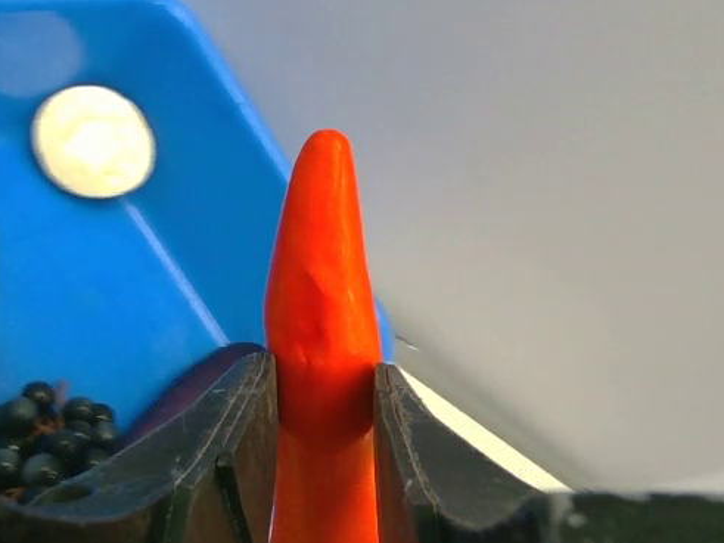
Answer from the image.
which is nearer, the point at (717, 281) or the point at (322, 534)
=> the point at (322, 534)
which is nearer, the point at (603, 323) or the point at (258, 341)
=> the point at (258, 341)
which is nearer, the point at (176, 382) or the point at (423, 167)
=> the point at (176, 382)
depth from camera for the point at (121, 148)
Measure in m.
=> 0.455 m
